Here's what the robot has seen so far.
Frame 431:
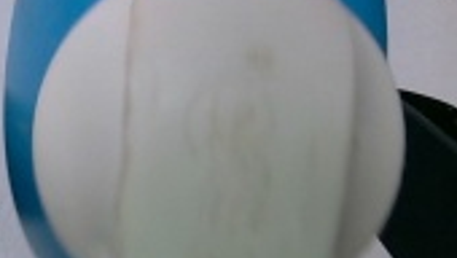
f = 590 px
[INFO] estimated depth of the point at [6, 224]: 23.7 centimeters
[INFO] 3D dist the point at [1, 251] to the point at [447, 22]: 20.7 centimeters
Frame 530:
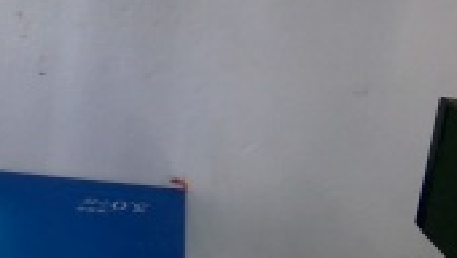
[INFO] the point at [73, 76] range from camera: 29.0 centimeters
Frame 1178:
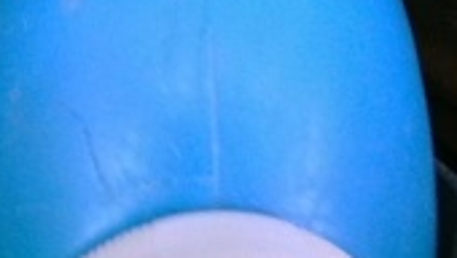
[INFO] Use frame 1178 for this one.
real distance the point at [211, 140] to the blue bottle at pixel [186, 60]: 1.0 centimeters
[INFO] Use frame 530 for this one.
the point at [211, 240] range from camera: 32.3 centimeters
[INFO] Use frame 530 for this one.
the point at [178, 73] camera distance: 29.3 centimeters
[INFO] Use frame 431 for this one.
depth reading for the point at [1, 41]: 22.7 centimeters
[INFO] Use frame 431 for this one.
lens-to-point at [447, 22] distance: 25.2 centimeters
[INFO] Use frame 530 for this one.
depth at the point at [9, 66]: 28.5 centimeters
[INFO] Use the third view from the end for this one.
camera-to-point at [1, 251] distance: 23.9 centimeters
